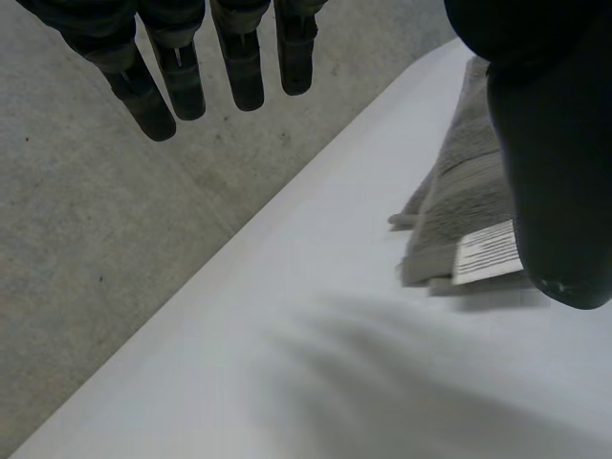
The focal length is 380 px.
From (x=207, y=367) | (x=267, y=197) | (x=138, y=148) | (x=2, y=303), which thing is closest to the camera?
(x=207, y=367)

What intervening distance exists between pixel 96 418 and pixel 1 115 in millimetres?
434

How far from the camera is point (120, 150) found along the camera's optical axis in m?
0.601

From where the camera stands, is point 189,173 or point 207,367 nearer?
point 207,367

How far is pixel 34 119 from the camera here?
1.784ft

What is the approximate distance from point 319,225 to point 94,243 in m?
0.371

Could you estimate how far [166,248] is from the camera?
636mm

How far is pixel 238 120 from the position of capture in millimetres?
706

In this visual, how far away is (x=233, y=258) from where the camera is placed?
1.902 ft

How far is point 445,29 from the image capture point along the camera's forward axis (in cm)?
100.8

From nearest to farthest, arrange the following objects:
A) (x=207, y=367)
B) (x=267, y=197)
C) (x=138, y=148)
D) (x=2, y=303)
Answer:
(x=207, y=367) → (x=2, y=303) → (x=138, y=148) → (x=267, y=197)

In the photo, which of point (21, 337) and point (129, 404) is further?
point (21, 337)

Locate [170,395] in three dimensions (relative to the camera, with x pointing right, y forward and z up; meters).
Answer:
(-0.133, 0.363, -0.158)

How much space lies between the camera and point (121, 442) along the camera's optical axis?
0.353 m

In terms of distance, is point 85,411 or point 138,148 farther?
point 138,148

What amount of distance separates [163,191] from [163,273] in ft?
0.451

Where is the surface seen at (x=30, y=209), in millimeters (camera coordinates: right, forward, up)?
(-401, 539, 33)

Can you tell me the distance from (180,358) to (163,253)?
26.2cm

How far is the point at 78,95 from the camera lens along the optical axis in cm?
57.2

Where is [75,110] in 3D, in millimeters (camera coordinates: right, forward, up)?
(-355, 570, 187)

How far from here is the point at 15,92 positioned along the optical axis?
1.748 ft

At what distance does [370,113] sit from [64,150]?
1.840 feet

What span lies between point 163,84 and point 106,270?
0.323m
